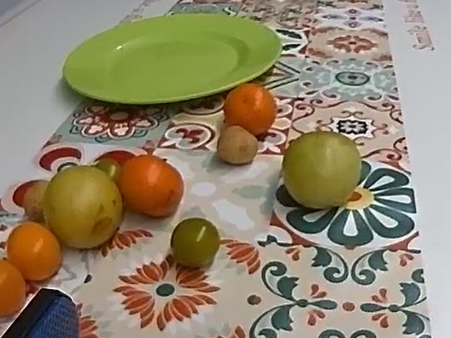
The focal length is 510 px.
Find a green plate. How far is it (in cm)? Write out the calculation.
Position in the image: (174, 57)
Endpoints: (63, 71), (280, 45)
Span in pixels = sqrt((280 - 63)^2 + (71 - 45)^2) = 219 px
True span ≈ 21.9 cm
Depth = focal length * true span / span in pixels = 510 * 21.9 / 219 = 51.0 cm
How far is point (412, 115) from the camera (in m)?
0.430
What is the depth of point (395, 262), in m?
0.286
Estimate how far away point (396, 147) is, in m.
0.388
